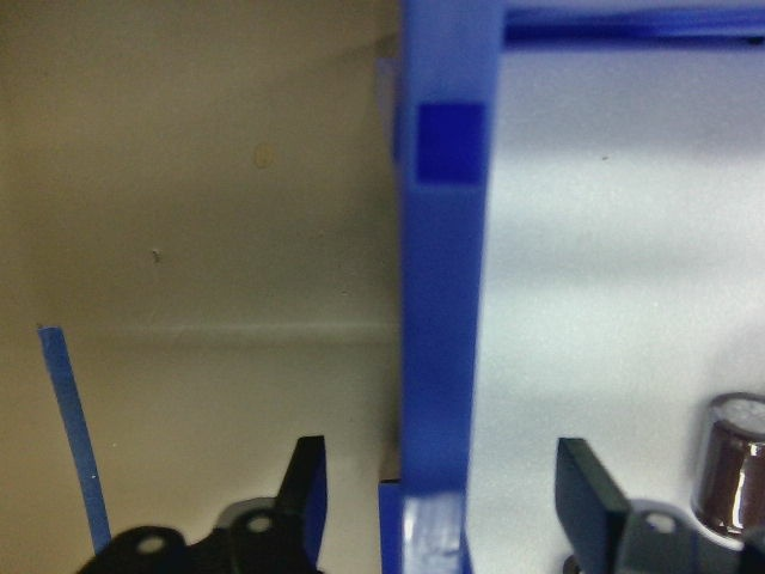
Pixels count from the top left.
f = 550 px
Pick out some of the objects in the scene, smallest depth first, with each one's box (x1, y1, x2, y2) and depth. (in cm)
1. brown glossy cylinder: [692, 393, 765, 537]; 20.9 cm
2. blue tape strip: [38, 326, 111, 552]; 22.8 cm

